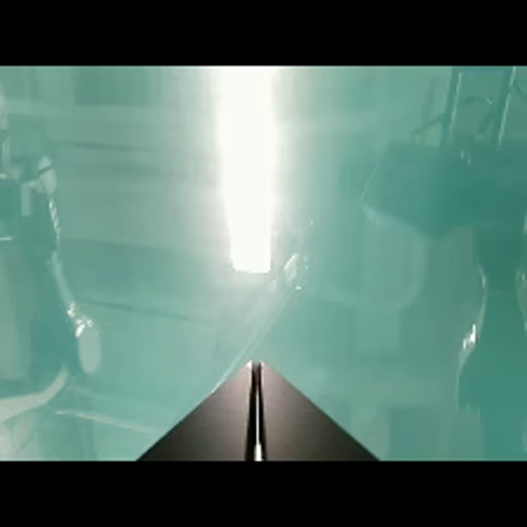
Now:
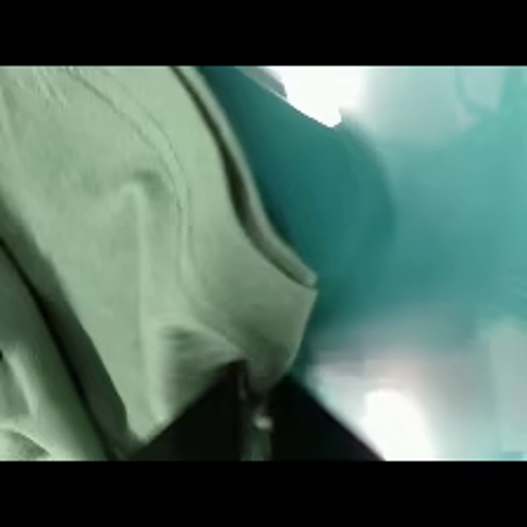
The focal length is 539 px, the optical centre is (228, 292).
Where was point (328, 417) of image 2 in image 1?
on the gripper
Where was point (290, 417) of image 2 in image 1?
on the gripper
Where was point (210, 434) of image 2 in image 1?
on the gripper
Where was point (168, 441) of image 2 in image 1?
on the gripper
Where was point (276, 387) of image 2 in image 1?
on the gripper
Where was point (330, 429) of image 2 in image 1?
on the gripper
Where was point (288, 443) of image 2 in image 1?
on the gripper
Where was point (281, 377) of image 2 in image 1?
on the gripper
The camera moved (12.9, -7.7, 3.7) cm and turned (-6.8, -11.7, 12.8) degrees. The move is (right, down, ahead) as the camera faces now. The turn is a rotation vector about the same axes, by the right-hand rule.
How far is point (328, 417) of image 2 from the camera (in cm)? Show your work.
In image 1: it moves with the camera, so can't triangulate
Estimated depth ≈ 12.3 cm
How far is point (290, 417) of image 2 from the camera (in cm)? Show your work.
In image 1: it moves with the camera, so can't triangulate
Estimated depth ≈ 12.4 cm
